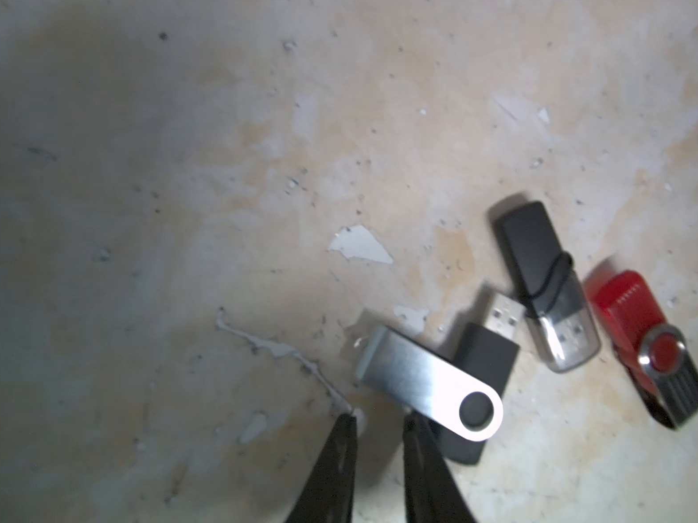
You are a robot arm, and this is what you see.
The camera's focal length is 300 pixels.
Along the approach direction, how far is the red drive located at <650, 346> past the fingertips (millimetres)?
Around 13 mm forward.
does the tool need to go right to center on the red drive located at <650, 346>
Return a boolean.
True
